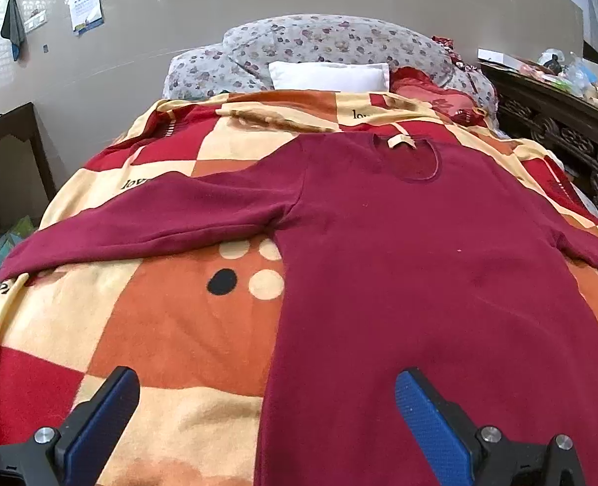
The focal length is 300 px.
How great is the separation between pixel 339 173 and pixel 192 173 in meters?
0.20

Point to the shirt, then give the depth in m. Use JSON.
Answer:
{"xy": [408, 284], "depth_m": 0.252}

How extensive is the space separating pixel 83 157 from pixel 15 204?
0.69m

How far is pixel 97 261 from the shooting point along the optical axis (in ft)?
0.85

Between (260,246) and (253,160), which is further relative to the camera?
(253,160)

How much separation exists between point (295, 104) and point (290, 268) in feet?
1.66

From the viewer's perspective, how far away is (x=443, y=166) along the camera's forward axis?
39.7 cm

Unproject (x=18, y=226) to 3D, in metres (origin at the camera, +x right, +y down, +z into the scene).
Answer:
(-1.615, -0.165, 1.203)

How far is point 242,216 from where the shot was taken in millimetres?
306

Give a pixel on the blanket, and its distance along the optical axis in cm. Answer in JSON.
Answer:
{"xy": [182, 322], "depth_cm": 22.1}

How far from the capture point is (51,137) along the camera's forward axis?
3.945 ft

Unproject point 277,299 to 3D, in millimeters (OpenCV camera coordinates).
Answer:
(-18, 47, 247)

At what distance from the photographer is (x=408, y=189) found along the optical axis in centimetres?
36.6

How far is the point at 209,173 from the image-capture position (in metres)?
0.40

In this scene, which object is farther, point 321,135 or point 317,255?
point 321,135

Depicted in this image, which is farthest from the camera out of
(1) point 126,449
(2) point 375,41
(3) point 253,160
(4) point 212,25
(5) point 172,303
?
(4) point 212,25

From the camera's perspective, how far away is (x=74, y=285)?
22.8 centimetres

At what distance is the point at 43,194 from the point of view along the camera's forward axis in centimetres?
133.2

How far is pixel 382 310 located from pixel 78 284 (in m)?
0.28
